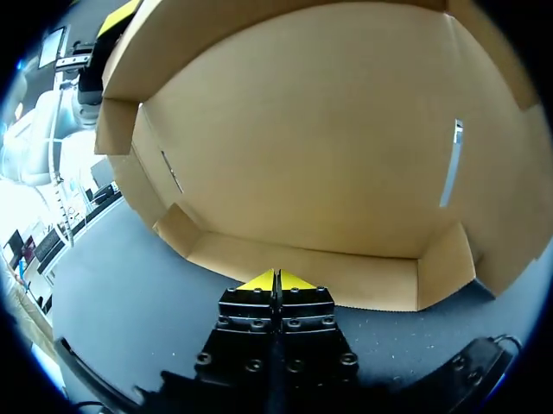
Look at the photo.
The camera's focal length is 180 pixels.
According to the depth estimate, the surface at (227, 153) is 0.116m from the camera.
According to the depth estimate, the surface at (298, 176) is 0.105m from the camera.
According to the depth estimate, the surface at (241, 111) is 0.092m from the camera.
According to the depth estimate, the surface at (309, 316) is 0.070m from the camera.
